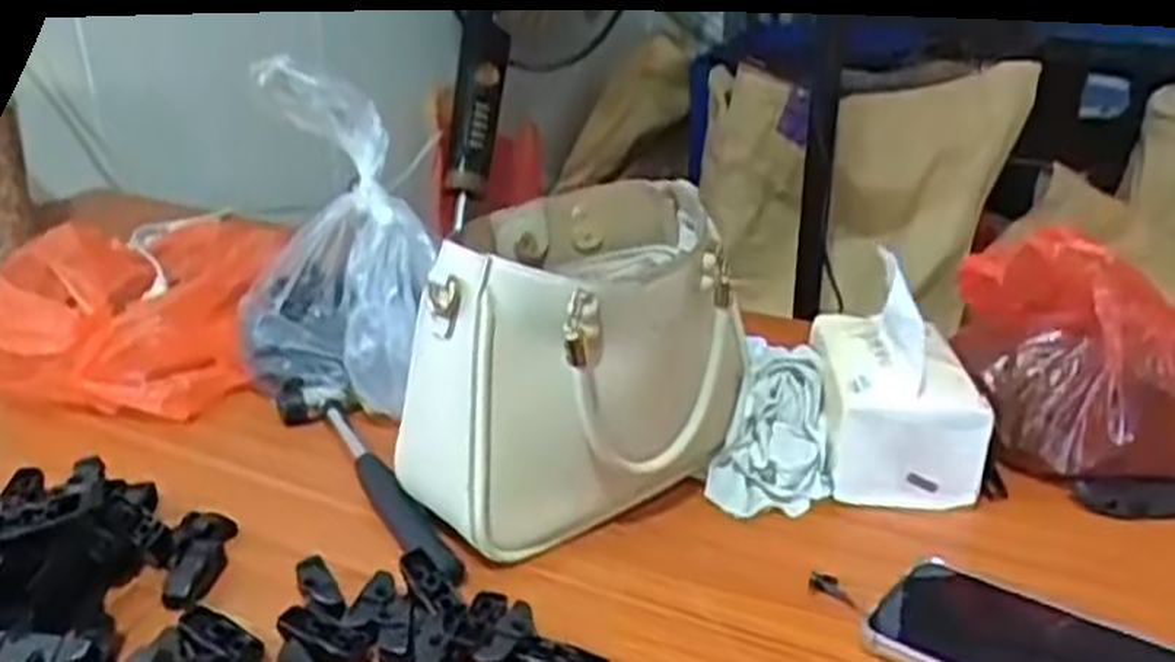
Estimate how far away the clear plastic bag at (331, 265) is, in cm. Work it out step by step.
Opposite edges: (327, 72), (313, 408)
Physical size ≈ 23.8 cm
Size in the image = √((327 − 313)² + (408 − 72)²) = 336 px
Focal length ≈ 1070 px
Depth = focal length × physical size / size in the image = 1070 × 23.8 / 336 = 75.8 cm
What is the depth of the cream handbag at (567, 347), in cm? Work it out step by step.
Opposite edges: (569, 192), (567, 541)
Physical size ≈ 21.3 cm
Size in the image = √((569 − 567)² + (541 − 192)²) = 349 px
Depth = focal length × physical size / size in the image = 1070 × 21.3 / 349 = 65.3 cm
